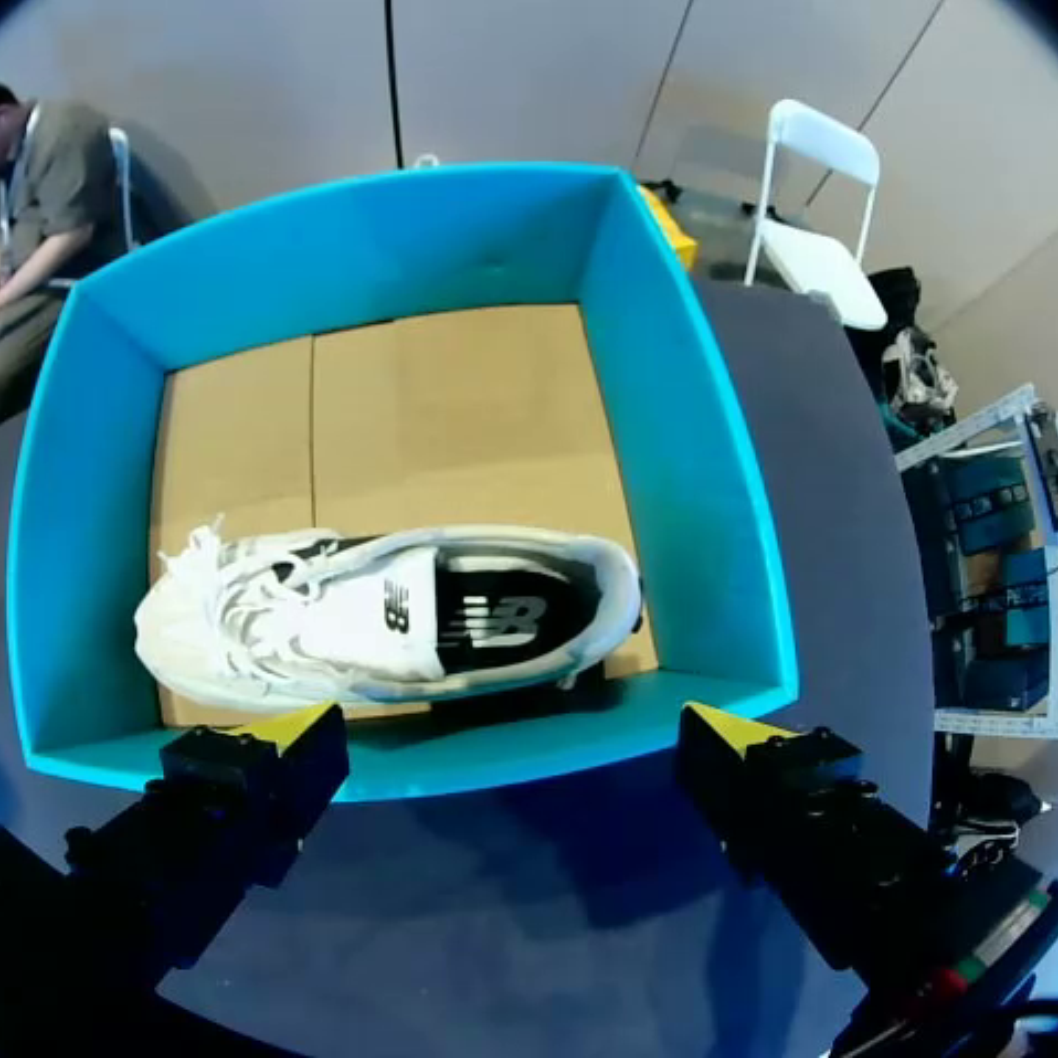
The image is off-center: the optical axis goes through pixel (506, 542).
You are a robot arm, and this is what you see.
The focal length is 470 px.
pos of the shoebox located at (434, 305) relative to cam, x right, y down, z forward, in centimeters (-5.9, -17.7, 31.6)
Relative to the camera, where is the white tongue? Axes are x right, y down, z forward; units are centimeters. (-5.7, 3.3, 18.0)
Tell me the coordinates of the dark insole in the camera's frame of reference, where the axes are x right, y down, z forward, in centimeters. (-0.8, 4.0, 24.4)
